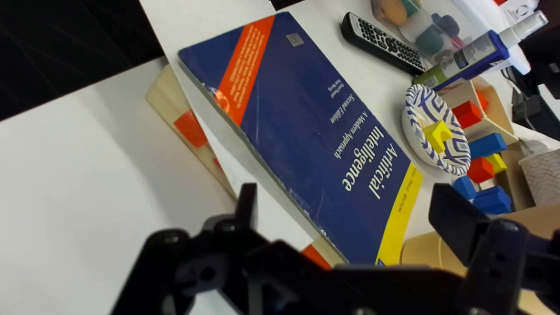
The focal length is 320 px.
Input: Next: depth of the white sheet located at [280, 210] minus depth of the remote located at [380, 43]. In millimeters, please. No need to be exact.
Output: -270 mm, approximately.
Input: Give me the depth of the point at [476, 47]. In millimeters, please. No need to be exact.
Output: Looks like 496 mm.
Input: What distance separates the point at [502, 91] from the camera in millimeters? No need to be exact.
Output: The camera is 971 mm from the point at [502, 91].
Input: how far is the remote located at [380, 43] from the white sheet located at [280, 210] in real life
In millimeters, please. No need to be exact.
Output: ~385 mm
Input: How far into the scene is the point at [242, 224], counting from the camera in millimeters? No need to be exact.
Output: Depth: 119 mm.
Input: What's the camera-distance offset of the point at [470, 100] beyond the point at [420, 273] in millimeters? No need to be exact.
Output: Estimated 484 mm.
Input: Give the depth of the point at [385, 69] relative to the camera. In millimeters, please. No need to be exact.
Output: Roughly 539 mm from the viewpoint.
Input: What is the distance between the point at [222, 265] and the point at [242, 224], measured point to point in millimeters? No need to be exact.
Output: roughly 16 mm
